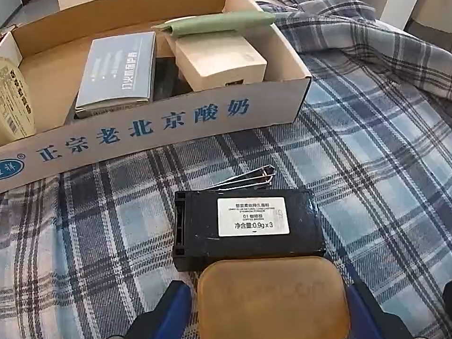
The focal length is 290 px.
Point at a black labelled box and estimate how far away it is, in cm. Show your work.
Position in the image: (249, 225)
Edges: (175, 231), (320, 226)
Apparent span = √((320 - 175)² + (231 - 226)²) = 145 px
Actual span ≈ 6.5 cm
Depth = focal length × actual span / apparent span = 290 × 6.5 / 145 = 13.0 cm
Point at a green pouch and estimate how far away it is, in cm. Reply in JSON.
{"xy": [221, 21], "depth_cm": 15.2}
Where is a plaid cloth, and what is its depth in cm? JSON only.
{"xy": [410, 185], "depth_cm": 17.8}
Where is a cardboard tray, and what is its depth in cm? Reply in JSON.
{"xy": [156, 128], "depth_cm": 14.4}
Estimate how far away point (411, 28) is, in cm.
193.9
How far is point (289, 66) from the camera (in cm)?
16.9
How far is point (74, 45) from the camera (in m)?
0.200
